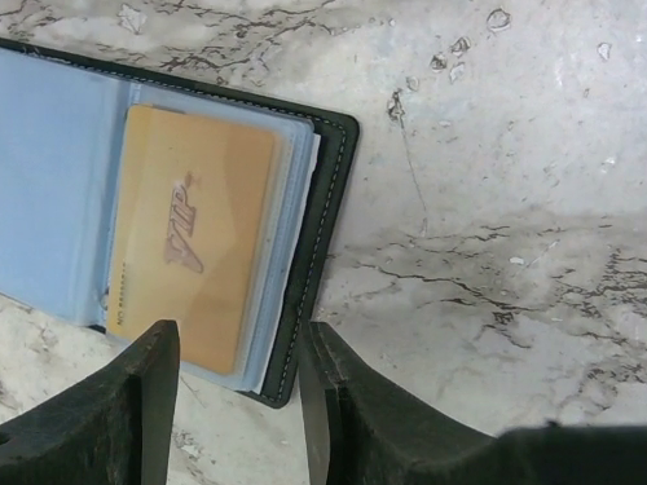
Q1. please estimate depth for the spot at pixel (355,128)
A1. About 177 millimeters.

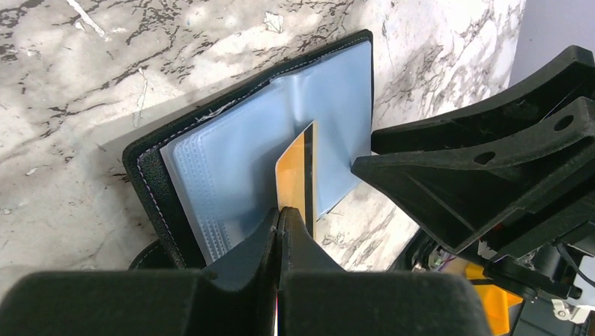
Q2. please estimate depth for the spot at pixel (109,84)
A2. About 104 millimeters.

